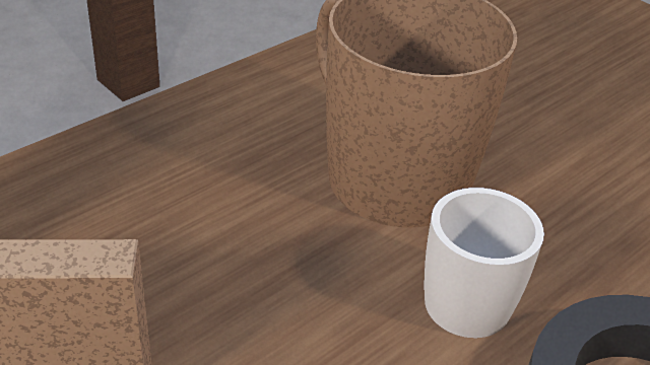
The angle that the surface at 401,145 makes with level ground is 87 degrees.
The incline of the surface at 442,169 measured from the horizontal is 86 degrees.
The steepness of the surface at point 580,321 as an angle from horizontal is 0 degrees.
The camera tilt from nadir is 50 degrees.
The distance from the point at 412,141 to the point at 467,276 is 8.0 cm.
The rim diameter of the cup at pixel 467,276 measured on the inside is 4.5 cm.
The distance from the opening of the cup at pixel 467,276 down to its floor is 4.9 cm.
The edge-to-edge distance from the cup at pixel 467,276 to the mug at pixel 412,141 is 2.8 cm.
